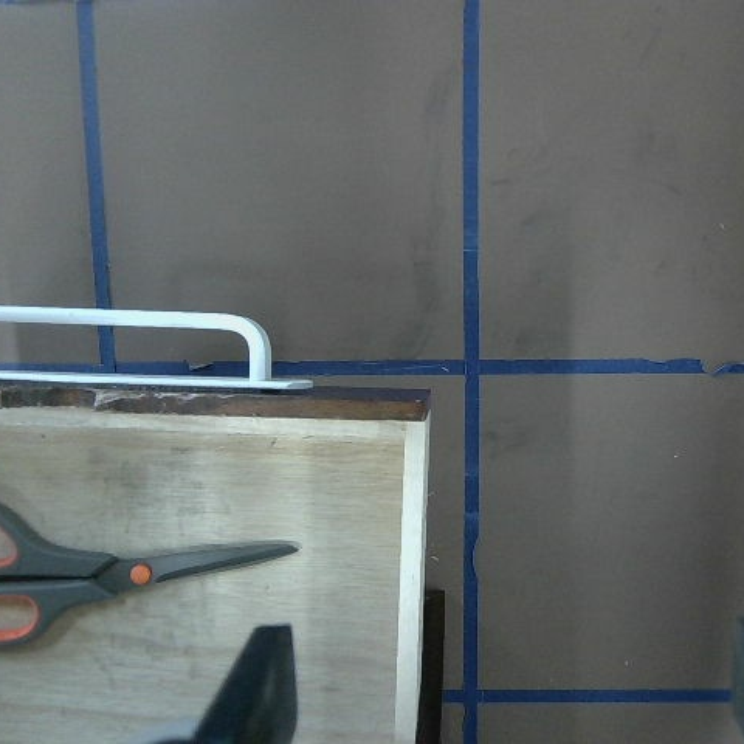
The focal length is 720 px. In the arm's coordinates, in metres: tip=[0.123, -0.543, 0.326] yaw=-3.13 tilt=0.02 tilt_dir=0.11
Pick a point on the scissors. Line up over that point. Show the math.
Scissors: pixel (42, 577)
Going straight down, the gripper lands at: (483, 412)
Error right in the image ~ -0.225 m
Error up in the image ~ -0.060 m
Image right, in the arm's axes = (cos(yaw), sin(yaw)) = (cos(-3.13), sin(-3.13)) = (-1.000, -0.012)
Image up, in the arm's axes = (-sin(yaw), cos(yaw)) = (0.012, -1.000)
Move = error right * image right + error up * image up = -0.225 * (-1.000, -0.012) + (-0.060) * (0.012, -1.000) = (0.224, 0.063) m
New position = tip + move = (0.123, -0.543) + (0.224, 0.063) = (0.347, -0.480) m
Distance to move = sqrt(0.224**2 + 0.063**2) = 0.233 m
Lined up already (within 0.02 m)? 0.233 >= 0.02, so no
